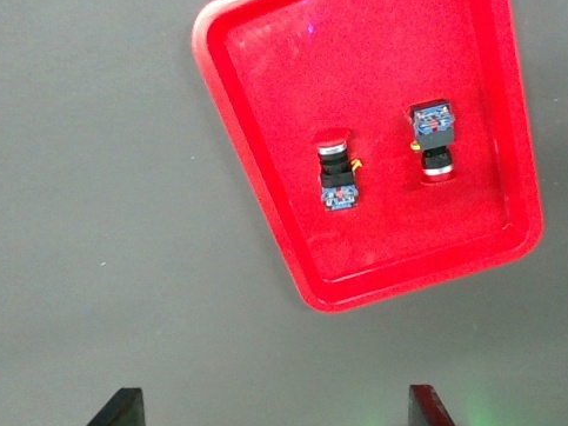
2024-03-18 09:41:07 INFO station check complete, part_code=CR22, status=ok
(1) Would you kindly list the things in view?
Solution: Red tray, two push-button switches, gripper fingertips
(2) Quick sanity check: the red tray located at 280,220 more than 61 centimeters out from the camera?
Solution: no
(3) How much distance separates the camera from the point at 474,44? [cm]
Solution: 41.6
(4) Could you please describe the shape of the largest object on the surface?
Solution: It is roughly rectangular with rounded corners.
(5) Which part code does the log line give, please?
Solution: CR22
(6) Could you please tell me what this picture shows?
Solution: A red tray holding two push-button switches lies on a grey surface, with the tips of a gripper at the bottom edge.
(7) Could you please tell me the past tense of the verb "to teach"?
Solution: Taught
